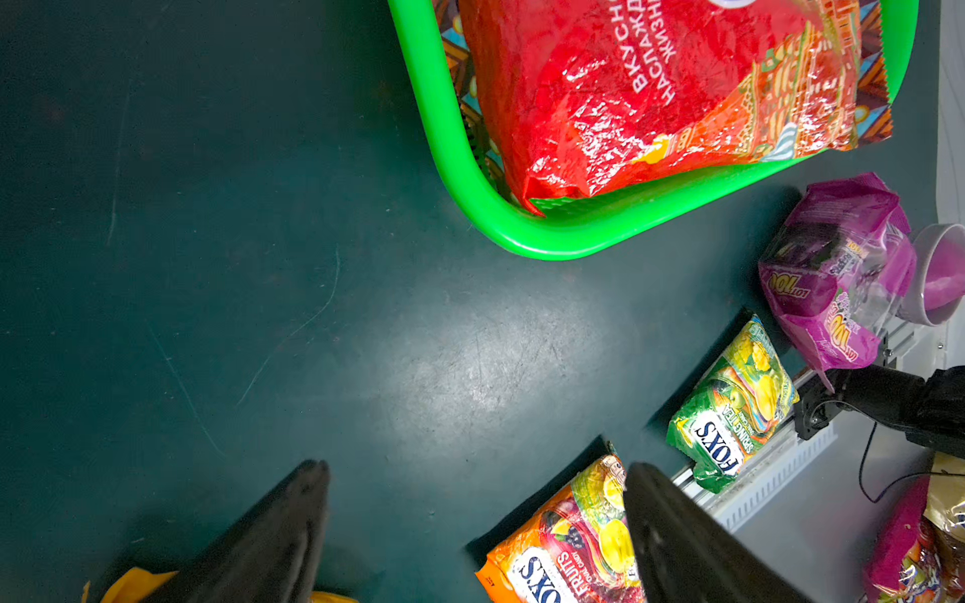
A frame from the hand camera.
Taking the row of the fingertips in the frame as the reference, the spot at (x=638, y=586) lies below it.
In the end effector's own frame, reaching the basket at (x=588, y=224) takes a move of 2.2 in right, 1.6 in up and 4.1 in forward.
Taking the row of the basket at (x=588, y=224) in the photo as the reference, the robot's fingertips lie below it.
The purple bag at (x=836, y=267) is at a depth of 12.4 in.
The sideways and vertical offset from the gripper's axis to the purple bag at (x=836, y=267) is 13.2 in right and 1.3 in down.
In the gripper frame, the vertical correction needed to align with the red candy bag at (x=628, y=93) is 3.7 in up.
